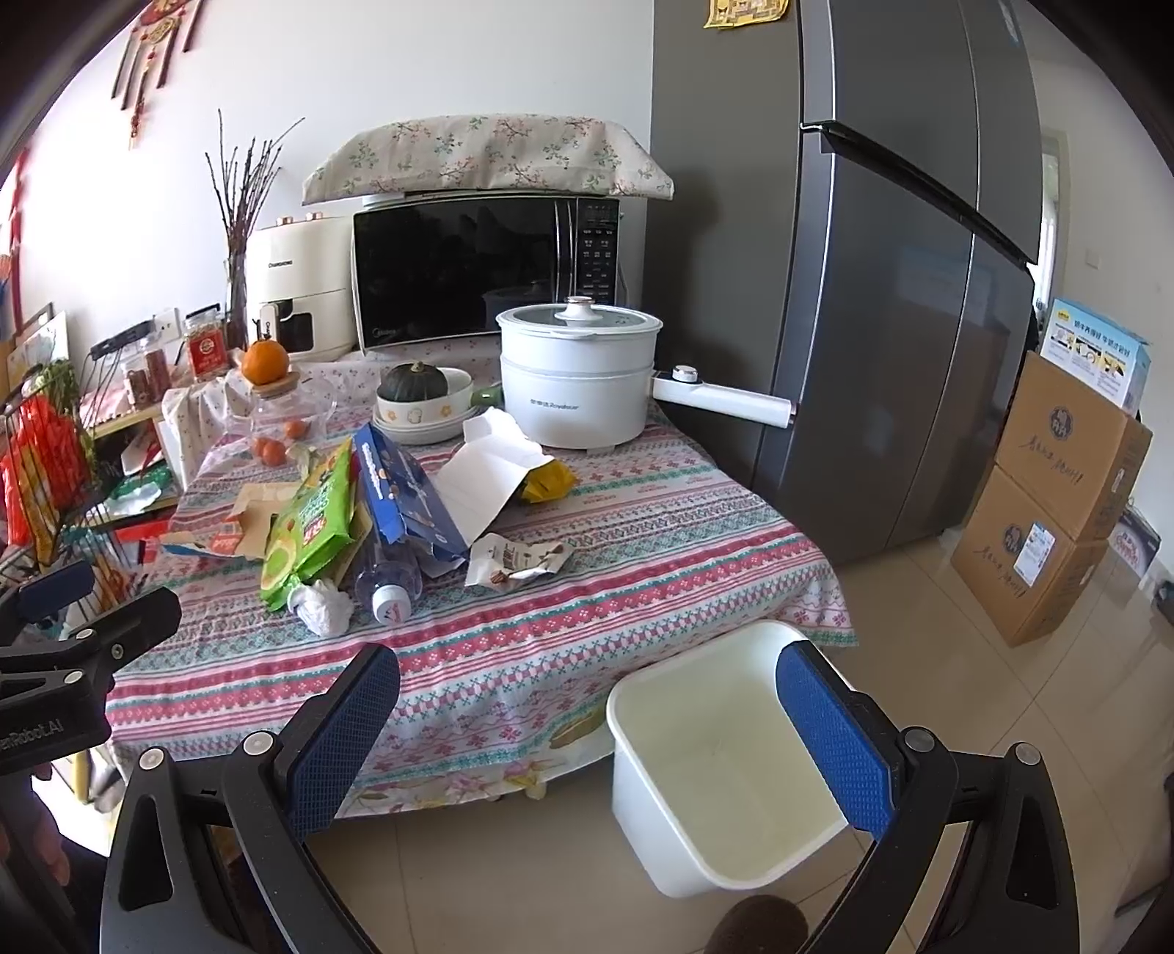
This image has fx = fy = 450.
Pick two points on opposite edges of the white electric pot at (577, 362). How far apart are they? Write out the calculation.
Physical size ≈ 20.7 cm
Edges: (501, 360), (650, 387)
Size in the image = √((650 − 501)² + (387 − 360)²) = 151 px
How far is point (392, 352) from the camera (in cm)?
71.1
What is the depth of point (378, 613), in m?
0.324
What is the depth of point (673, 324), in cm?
90.0
